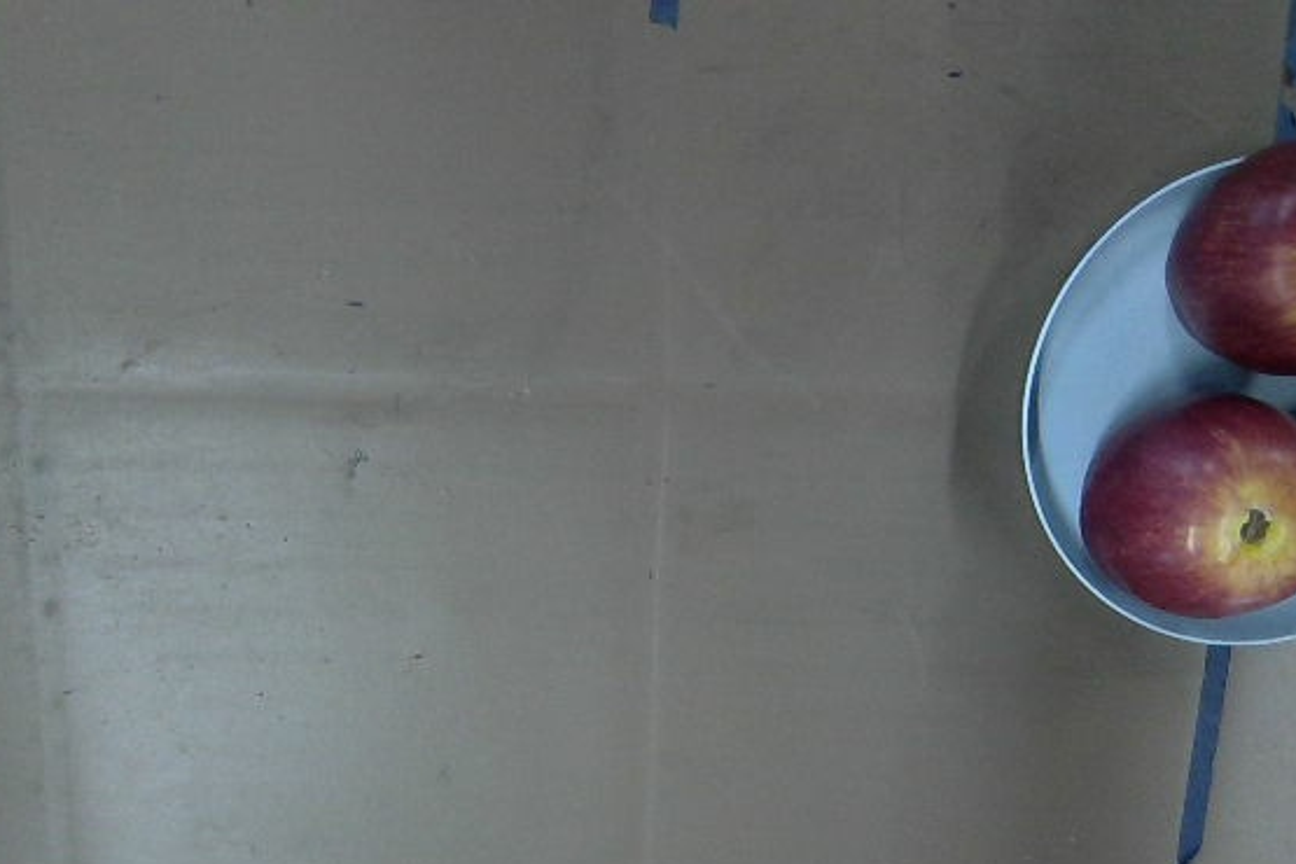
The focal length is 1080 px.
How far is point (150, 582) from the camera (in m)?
0.434
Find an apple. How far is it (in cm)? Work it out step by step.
Location: (1199, 500)
Opposite edges: (1197, 400), (1197, 617)
Apparent size = 617 - 400 = 217 px
True size ≈ 7.6 cm
Distance from the camera = focal length × true size / apparent size = 1080 × 7.6 / 217 = 37.8 cm
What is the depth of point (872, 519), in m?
0.432
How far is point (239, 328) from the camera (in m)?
0.415
